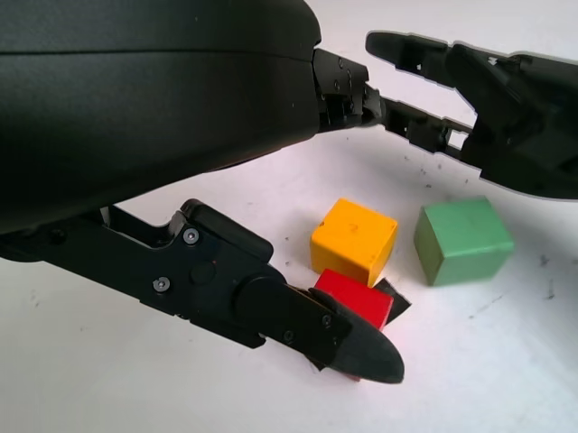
- Note to self: check how much farther pixel [552, 234] is from the camera than pixel [470, 238]. [millimetres] Roughly is fine.
- Around 49 mm.
- Let me know the depth of pixel [396, 167]. [millimetres] Roughly is fine.
- Around 319 mm.
- does the yellow block at [354, 239] exceed 500 mm in distance from the camera
- No.
